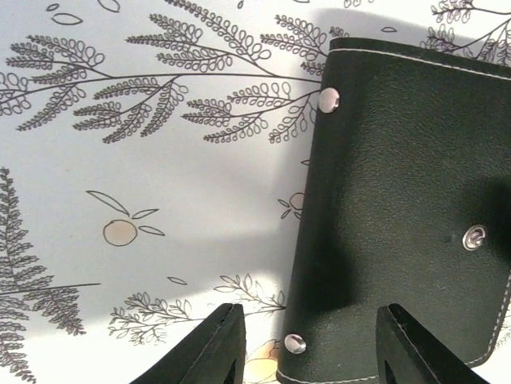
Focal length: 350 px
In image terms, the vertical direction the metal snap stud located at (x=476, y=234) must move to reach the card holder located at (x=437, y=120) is up.
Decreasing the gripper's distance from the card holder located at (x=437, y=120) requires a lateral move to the right.
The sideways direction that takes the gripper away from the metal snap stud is left.
